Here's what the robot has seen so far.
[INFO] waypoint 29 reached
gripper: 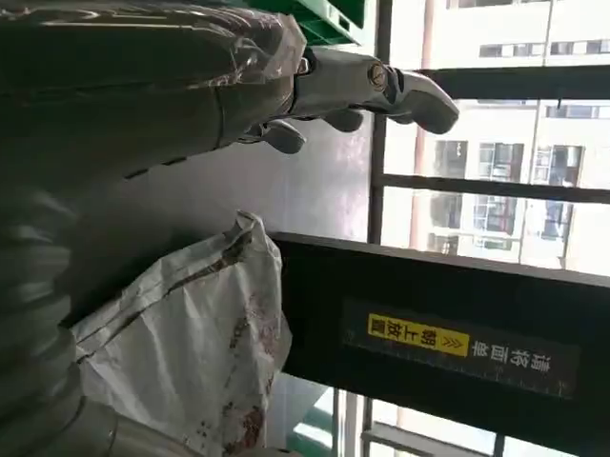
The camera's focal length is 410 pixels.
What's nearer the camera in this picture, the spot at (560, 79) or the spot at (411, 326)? Should be the spot at (411, 326).
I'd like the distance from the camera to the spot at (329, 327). Close to 41.4 cm.
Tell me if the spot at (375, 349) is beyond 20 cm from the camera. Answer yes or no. Yes.
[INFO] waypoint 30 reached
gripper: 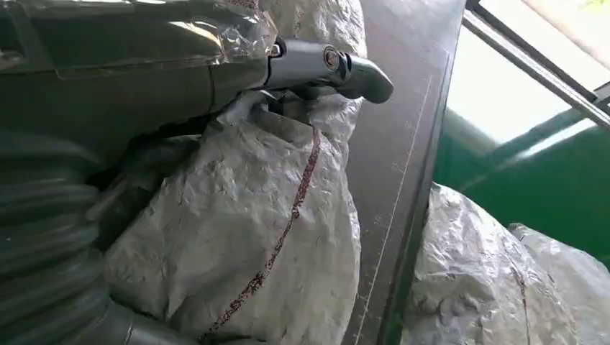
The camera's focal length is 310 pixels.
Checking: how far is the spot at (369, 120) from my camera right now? I'd say 24.5 cm.
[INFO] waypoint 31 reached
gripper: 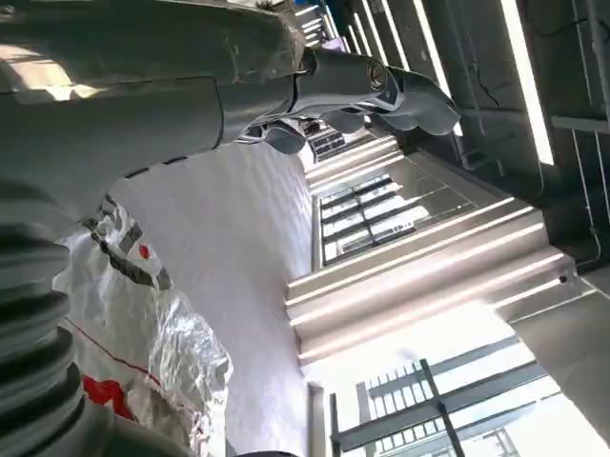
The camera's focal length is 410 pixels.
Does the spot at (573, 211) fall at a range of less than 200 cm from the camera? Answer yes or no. No.
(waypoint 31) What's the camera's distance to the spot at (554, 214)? Its depth is about 332.5 cm.
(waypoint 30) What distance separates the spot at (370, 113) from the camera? That's 24.9 cm.
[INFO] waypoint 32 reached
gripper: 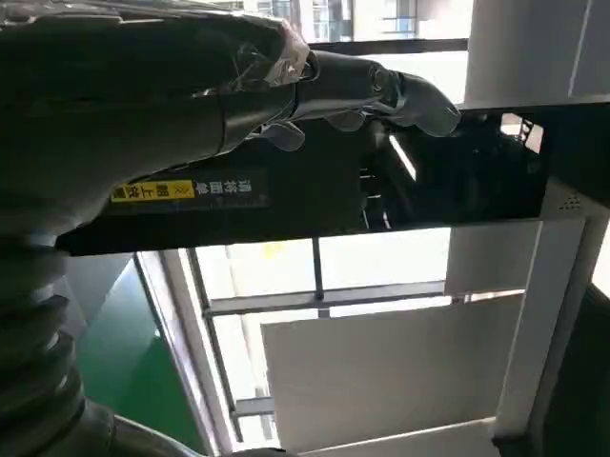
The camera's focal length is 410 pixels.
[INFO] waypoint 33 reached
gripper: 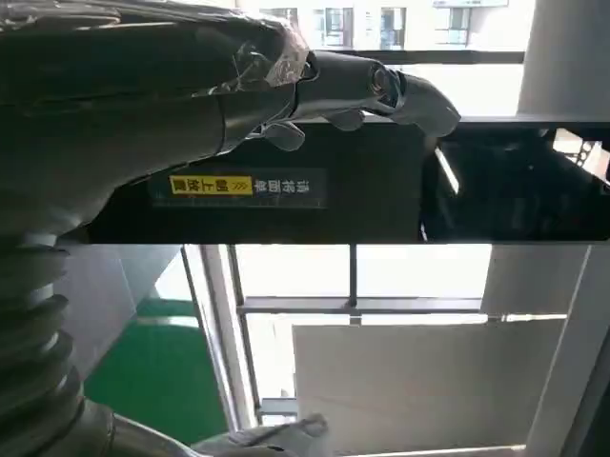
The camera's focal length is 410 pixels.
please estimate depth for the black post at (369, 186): That's 45.7 cm.
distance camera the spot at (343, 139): Maybe 44.3 cm.
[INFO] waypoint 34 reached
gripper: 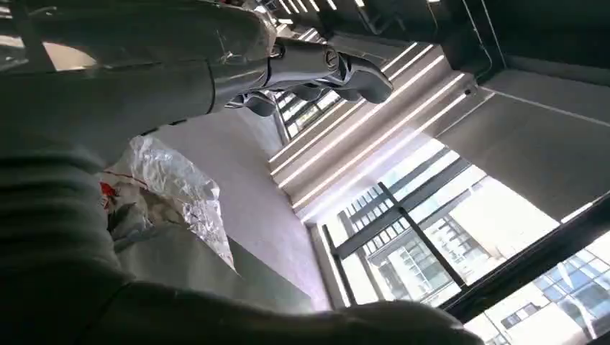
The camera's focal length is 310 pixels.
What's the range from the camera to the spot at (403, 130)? I'd say 342.7 cm.
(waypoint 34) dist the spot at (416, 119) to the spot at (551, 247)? approx 177.1 cm
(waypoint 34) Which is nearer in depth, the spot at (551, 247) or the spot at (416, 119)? The nearer one is the spot at (551, 247).
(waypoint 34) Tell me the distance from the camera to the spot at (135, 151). I'd say 44.7 cm.
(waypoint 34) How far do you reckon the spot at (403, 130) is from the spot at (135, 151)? approx 327.9 cm
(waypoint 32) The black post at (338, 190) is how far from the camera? 47.8 cm or so.
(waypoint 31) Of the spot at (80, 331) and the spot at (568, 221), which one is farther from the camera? The spot at (568, 221) is further away.
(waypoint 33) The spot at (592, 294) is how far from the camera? It's 244.5 cm away.
